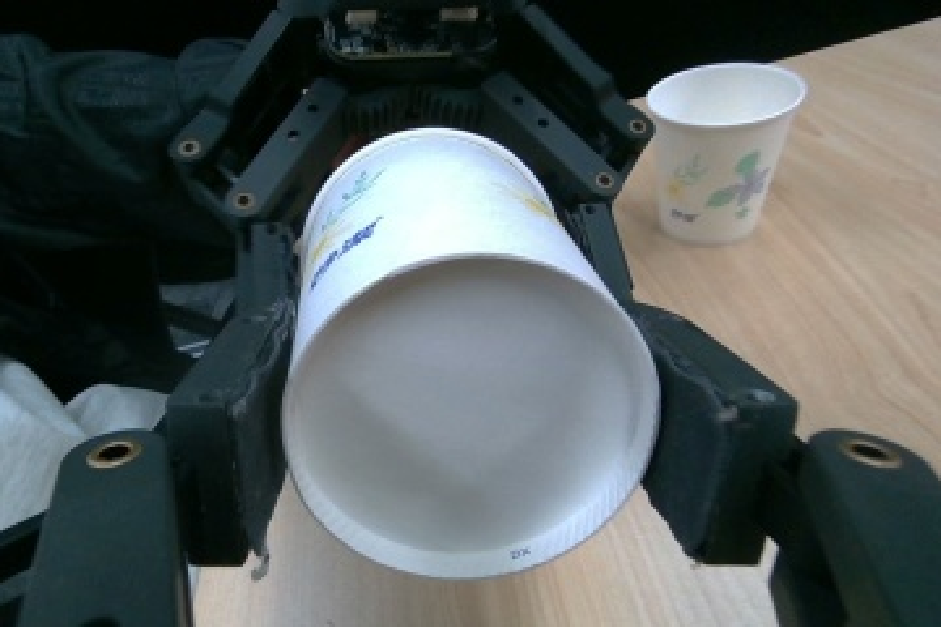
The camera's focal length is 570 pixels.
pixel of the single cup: (727, 147)
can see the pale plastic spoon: No.
